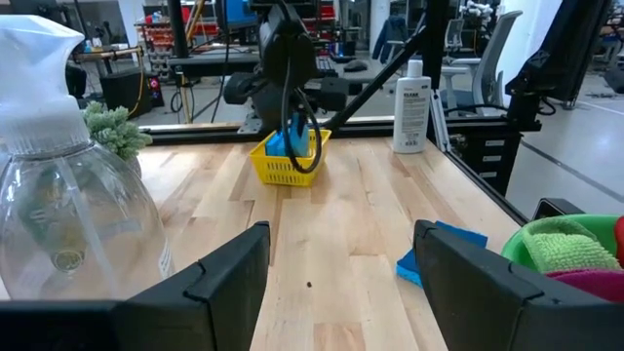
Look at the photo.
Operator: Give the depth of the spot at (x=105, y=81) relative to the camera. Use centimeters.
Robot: 420.1 centimeters
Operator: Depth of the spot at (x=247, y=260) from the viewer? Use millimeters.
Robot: 79 millimeters
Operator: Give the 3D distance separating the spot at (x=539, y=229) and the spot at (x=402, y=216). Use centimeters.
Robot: 27.6 centimeters
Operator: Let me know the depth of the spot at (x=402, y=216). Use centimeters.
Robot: 44.8 centimeters
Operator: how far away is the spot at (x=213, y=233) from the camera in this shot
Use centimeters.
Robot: 42.9 centimeters
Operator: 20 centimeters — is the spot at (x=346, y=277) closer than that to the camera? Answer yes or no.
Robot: no
